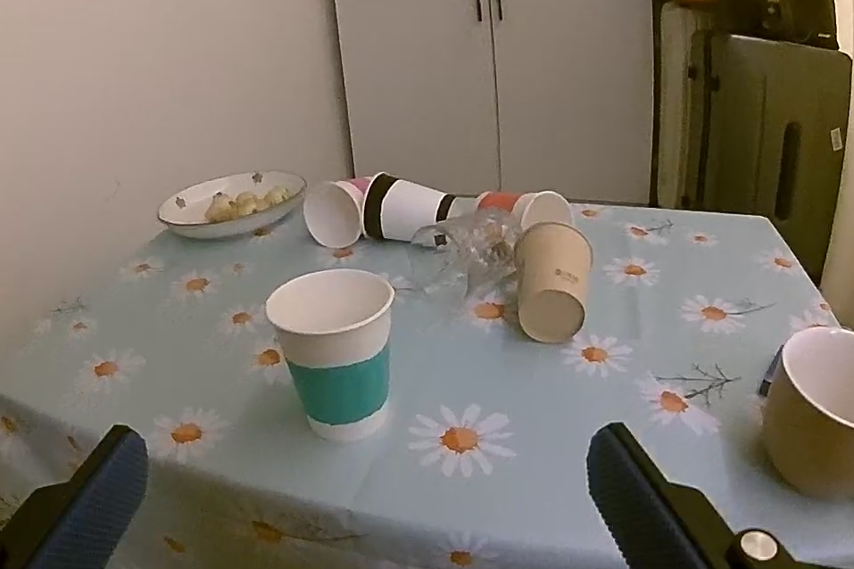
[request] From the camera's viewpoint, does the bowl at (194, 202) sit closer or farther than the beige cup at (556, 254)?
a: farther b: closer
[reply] a
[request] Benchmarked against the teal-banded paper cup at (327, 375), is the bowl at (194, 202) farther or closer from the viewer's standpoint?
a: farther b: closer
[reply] a
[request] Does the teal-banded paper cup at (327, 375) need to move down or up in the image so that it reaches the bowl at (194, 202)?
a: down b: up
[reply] b
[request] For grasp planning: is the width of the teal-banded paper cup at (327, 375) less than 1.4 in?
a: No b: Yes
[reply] a
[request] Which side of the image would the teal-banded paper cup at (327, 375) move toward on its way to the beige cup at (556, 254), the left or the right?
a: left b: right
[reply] b
